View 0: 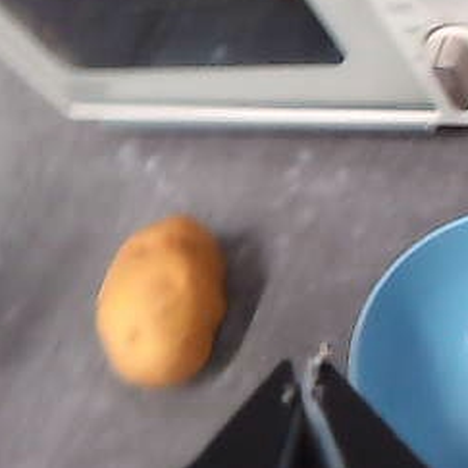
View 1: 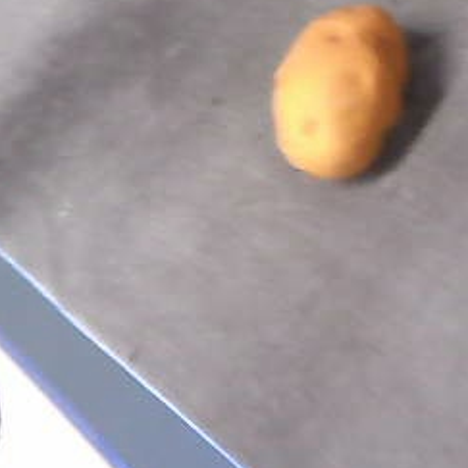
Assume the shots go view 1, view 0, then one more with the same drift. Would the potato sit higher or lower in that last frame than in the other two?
lower
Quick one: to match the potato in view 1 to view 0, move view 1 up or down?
down
